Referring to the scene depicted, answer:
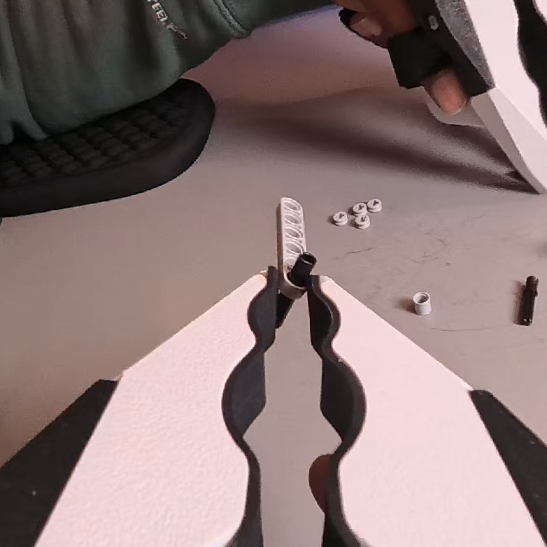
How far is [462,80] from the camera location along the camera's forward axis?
262 millimetres

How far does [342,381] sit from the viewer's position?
0.099 m

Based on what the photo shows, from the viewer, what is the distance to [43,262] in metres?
0.363

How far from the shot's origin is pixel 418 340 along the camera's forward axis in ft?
0.785

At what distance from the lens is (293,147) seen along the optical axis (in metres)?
0.374

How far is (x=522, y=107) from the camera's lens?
0.252 meters

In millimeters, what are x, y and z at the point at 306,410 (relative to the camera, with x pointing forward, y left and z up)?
(231, -15, -58)

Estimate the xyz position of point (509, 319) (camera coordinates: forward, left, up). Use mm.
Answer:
(234, -101, -20)

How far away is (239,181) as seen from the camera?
365mm

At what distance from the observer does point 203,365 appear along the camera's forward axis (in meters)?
0.099

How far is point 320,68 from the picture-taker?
440mm

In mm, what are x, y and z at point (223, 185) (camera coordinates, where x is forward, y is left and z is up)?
(366, 30, 54)
